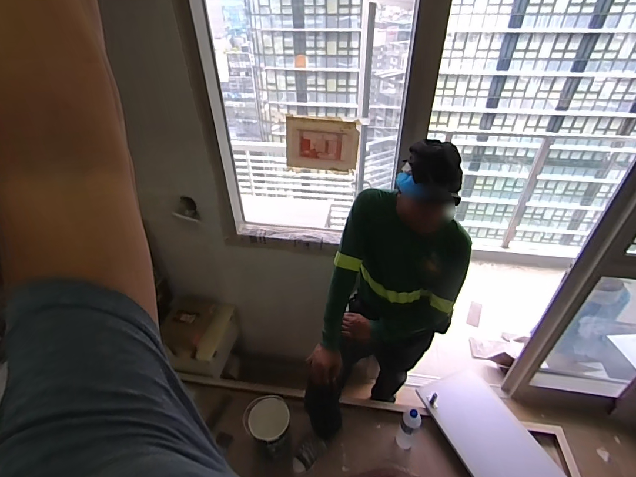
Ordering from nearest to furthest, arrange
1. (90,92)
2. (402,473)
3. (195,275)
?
(90,92) < (402,473) < (195,275)

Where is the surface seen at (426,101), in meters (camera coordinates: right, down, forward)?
(0.368, -0.466, 1.153)

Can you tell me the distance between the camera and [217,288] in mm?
1968

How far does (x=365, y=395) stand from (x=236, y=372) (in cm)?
81.1

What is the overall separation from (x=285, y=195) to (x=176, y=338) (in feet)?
3.962

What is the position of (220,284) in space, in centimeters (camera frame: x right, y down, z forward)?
(-56.0, 26.1, 194.6)

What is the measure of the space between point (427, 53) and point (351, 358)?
1122 millimetres

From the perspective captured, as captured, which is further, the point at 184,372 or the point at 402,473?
the point at 184,372

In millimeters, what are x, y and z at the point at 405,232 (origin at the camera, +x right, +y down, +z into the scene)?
(317, -22, 1236)

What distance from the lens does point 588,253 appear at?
4.710ft

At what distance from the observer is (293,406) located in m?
1.534

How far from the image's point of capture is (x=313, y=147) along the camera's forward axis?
4.561 feet

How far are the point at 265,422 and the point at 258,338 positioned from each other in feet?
2.394

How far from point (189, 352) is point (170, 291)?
0.539 metres

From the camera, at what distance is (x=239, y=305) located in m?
2.015

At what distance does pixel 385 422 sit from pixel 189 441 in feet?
5.275

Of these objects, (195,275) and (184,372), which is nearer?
(184,372)

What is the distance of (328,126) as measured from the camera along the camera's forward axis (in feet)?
4.372

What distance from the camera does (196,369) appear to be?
5.636 ft

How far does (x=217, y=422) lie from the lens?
1.620 m

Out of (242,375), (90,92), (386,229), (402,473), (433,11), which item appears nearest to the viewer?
(90,92)

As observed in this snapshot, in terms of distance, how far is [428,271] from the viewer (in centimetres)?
125.8

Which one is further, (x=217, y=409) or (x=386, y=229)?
(x=217, y=409)
